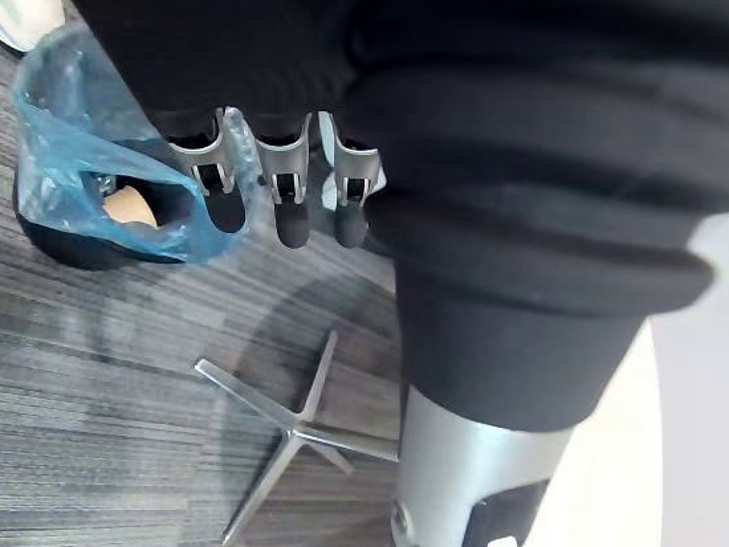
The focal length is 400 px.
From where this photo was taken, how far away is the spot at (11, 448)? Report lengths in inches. roughly 19.5 in
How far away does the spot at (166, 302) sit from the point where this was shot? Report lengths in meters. roughly 0.650 m
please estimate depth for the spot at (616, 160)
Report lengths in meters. roughly 0.052 m
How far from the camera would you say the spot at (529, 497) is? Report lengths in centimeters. roughly 8.3 cm
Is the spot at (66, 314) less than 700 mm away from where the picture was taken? yes
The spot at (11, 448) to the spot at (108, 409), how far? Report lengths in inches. roughly 4.4 in
